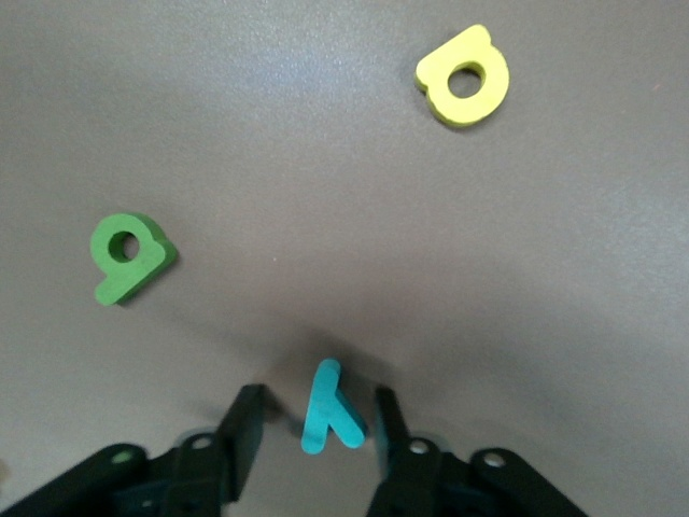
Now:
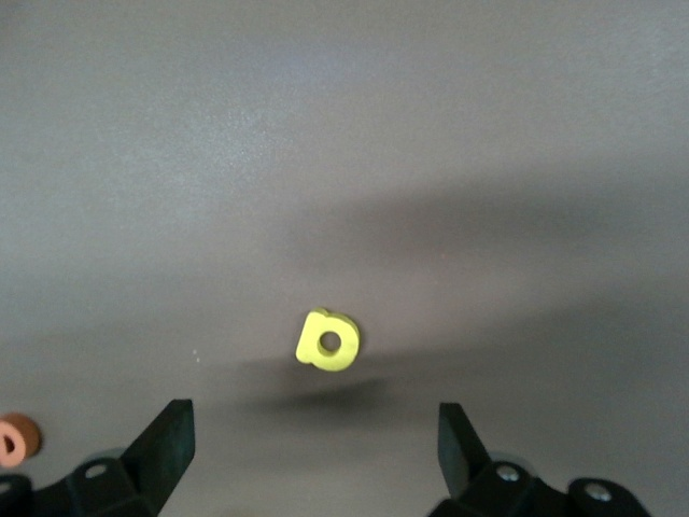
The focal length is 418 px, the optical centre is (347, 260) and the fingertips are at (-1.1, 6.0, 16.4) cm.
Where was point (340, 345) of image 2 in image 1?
[475, 92]
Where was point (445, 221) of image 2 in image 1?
out of view
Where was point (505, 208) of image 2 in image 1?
out of view
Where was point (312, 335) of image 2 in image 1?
[450, 59]
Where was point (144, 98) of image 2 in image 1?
out of view
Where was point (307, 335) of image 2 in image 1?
[442, 56]
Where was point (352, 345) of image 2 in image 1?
[493, 98]
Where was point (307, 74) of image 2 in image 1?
out of view
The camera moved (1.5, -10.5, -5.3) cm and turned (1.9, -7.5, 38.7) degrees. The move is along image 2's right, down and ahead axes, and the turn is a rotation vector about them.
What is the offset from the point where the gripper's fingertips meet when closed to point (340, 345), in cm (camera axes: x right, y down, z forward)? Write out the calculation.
In image 1: (475, 92)
Lens distortion: small
Without the rotation = (475, 92) rotated by (-1.9, 7.5, -38.7) degrees = (397, 41)
Shift in y = 41 − 345 = -304 px
Pixels from centre = 41 − 260 = -219 px
Depth = (focal length × move down − pixels from centre × move ahead) ÷ shift = (418 × (-10.5) − (-219) × (-5.3)) ÷ (-304) = (-4389 − 1160.7) ÷ (-304) = -5549.7 ÷ (-304) = 18.3 cm
Right of the camera = (x − centre x) × depth ÷ focal length = (340 − 347) × 18.3 ÷ 418 = -0.3 cm
Down from the camera = (y − centre y) × depth ÷ focal length = (345 − 260) × 18.3 ÷ 418 = 3.7 cm
Offset = (right, down, depth) − fingertips = (-0.3, 3.7, 18.3) − (-1.1, 6.0, 16.4) = (0.8, -2.3, 1.9) cm
Is that point where the fingertips would close? no
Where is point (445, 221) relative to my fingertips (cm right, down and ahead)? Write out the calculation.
In image 1: out of view, so can't triangulate
Depth ≈ 17.3 cm
Right of the camera = (x − centre x) × depth ÷ focal length = (445 − 347) × 17.3 ÷ 418 = 4.1 cm
Down from the camera = (y − centre y) × depth ÷ focal length = (221 − 260) × 17.3 ÷ 418 = -1.6 cm
Offset = (right, down, depth) − fingertips = (4.1, -1.6, 17.3) − (-1.1, 6.0, 16.4) = (5.2, -7.6, 0.9) cm
Is that point where the fingertips would close? no
